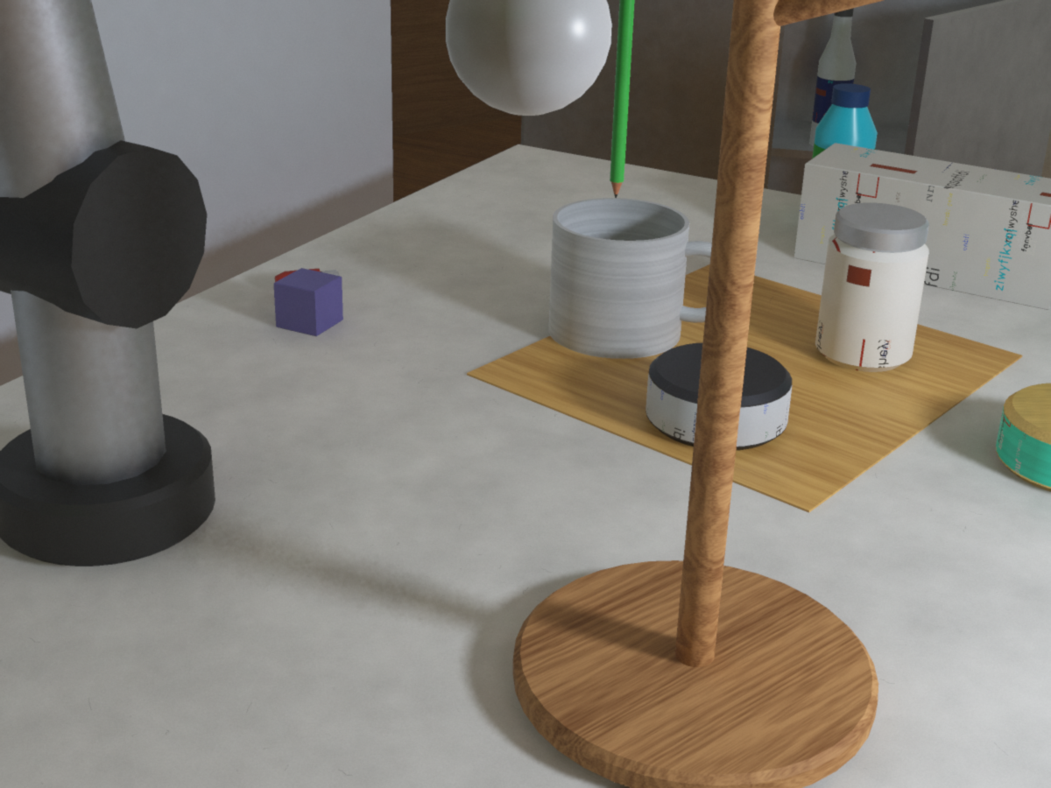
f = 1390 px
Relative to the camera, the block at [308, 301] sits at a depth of 93.7 cm.
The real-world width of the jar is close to 6.2 cm.
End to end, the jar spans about 10.9 cm.
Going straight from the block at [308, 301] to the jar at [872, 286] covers 36.9 cm.
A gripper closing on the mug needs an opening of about 8.8 cm.
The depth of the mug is 89.8 cm.
